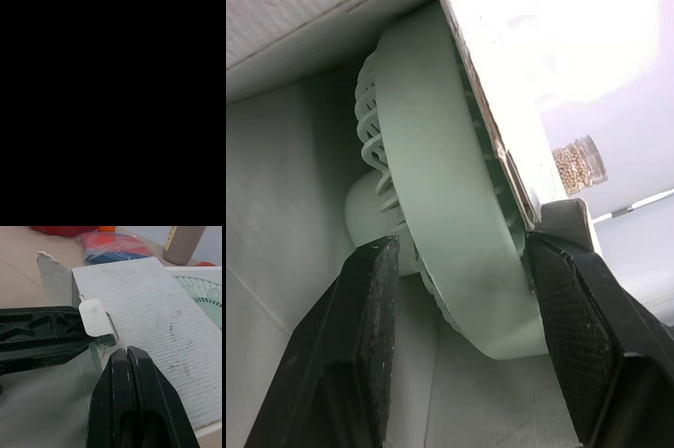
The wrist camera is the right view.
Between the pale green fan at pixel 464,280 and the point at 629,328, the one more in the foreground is the point at 629,328.
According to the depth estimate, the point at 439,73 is 3 inches from the camera.
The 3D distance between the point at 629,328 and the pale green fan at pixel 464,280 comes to 2 inches.
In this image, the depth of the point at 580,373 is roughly 3 inches.
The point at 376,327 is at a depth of 3 inches.
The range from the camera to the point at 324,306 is 3 inches.
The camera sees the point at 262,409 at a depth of 2 inches.
